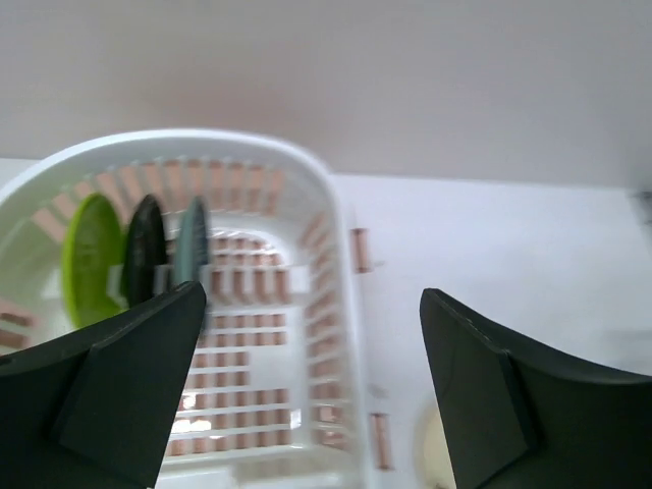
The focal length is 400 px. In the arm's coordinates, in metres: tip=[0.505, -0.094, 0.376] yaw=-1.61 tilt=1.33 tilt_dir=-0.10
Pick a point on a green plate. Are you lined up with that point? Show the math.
Green plate: pixel (94, 243)
Spot straight below the gripper: (249, 388)
Offset right in the image ≈ -0.162 m
Offset up in the image ≈ 0.115 m
Image right, in the arm's axes = (cos(yaw), sin(yaw)) = (cos(-1.61), sin(-1.61)) = (-0.039, -0.999)
Image up, in the arm's axes = (-sin(yaw), cos(yaw)) = (0.999, -0.039)
Move = offset right × image right + offset up × image up = -0.162 × (-0.039, -0.999) + 0.115 × (0.999, -0.039) = (0.121, 0.157) m
Goal = tip + move = (0.505, -0.094) + (0.121, 0.157) = (0.626, 0.063) m
Distance to move = √(0.121² + 0.157²) = 0.198 m
Lined up (within 0.02 m)? 0.198 ≥ 0.02, so no
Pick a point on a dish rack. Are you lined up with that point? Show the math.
Dish rack: pixel (272, 413)
Spot straight below the gripper: (249, 388)
Offset right in the image ≈ 0.029 m
Offset up in the image ≈ -0.025 m
Image right, in the arm's axes = (cos(yaw), sin(yaw)) = (cos(-1.61), sin(-1.61)) = (-0.039, -0.999)
Image up, in the arm's axes = (-sin(yaw), cos(yaw)) = (0.999, -0.039)
Move = offset right × image right + offset up × image up = 0.029 × (-0.039, -0.999) + (-0.025) × (0.999, -0.039) = (-0.026, -0.028) m
Goal = tip + move = (0.505, -0.094) + (-0.026, -0.028) = (0.479, -0.122) m
Distance to move = √((-0.026)² + (-0.028)²) = 0.038 m
Lined up (within 0.02 m)? 0.038 ≥ 0.02, so no
